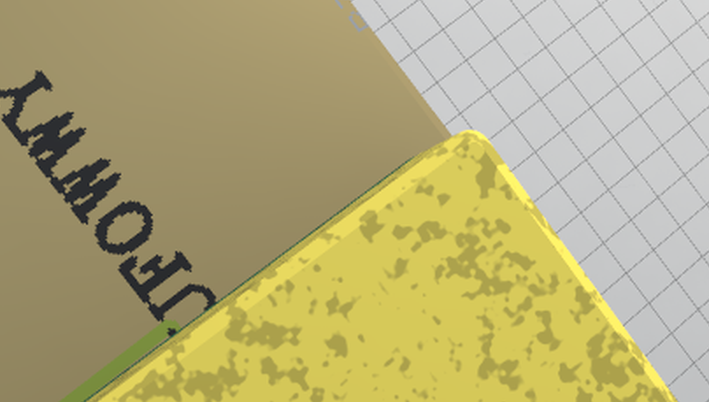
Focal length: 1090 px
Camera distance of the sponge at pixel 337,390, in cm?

approximately 14.5 cm

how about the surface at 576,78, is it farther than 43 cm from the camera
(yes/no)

yes

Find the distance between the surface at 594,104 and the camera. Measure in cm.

approximately 90.5 cm

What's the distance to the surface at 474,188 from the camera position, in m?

approximately 0.151 m

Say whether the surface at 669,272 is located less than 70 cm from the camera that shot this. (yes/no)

no

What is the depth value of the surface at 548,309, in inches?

approximately 6.0 in

